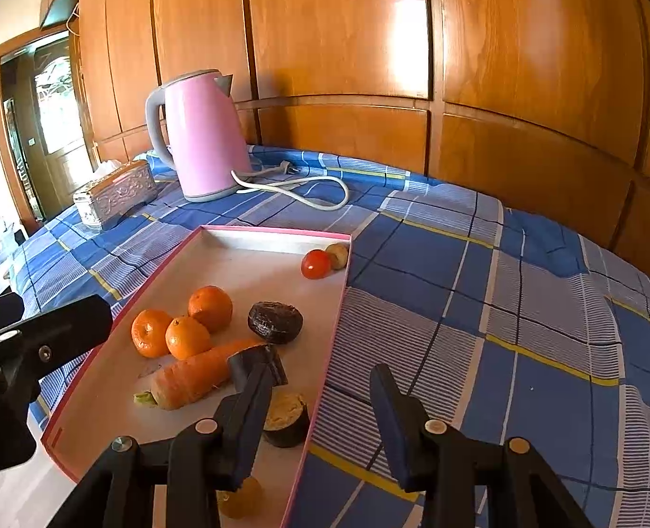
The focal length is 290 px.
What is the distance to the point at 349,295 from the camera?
27.8cm

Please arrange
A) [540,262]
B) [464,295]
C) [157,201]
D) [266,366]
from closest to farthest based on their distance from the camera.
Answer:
[266,366] → [464,295] → [540,262] → [157,201]

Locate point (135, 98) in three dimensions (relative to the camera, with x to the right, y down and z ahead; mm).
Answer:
(-660, -611, 753)

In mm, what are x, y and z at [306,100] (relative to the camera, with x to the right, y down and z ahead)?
(-35, -336, 529)

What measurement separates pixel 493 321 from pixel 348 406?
167mm

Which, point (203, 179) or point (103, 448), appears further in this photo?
point (203, 179)

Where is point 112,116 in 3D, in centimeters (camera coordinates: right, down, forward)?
(-87.9, -65.6, 87.2)

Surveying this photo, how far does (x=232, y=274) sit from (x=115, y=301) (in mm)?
151

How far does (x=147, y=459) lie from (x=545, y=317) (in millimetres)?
342

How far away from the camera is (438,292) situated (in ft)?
0.92

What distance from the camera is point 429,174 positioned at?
50.1cm

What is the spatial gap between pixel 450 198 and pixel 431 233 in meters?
0.12

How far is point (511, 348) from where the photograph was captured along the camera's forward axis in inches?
8.56

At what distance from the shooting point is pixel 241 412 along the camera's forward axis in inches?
3.25

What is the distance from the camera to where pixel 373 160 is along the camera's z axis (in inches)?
20.97

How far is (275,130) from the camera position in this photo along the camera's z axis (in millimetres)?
596

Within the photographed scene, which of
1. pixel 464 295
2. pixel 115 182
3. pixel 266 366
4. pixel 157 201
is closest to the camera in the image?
pixel 266 366

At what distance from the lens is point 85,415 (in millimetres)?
153

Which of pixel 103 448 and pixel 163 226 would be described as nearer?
pixel 103 448

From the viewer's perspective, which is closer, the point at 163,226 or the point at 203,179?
the point at 163,226

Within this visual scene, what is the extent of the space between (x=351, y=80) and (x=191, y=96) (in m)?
0.28

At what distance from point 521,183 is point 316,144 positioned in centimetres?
40.2

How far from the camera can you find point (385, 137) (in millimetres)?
497
